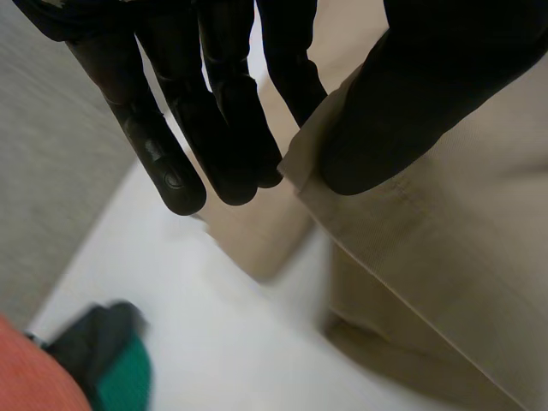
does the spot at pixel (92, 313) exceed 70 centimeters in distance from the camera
No.

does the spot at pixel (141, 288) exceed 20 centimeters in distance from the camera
Yes.

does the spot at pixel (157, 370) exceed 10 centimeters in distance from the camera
Yes.

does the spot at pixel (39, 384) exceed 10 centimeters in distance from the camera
Yes.

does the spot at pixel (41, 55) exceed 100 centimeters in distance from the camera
No.

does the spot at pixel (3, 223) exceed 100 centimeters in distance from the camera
No.

